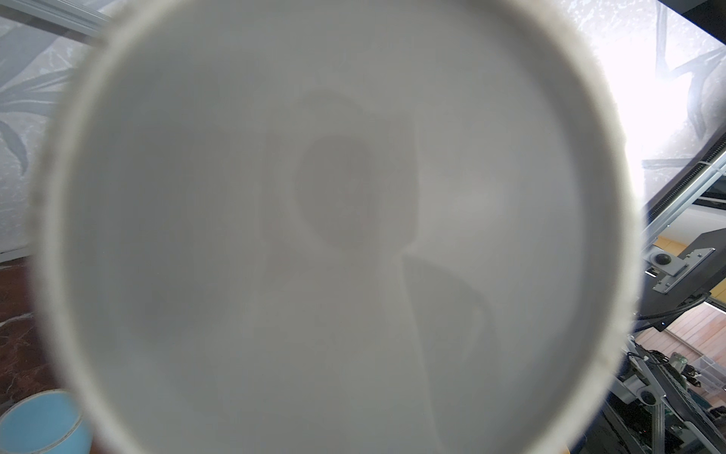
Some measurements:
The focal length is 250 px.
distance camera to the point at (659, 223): 55.5 cm
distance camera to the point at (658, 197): 56.3 cm
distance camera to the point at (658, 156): 55.4 cm
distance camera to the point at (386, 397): 7.4 cm
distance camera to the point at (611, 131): 4.8 cm
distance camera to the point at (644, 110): 54.0 cm
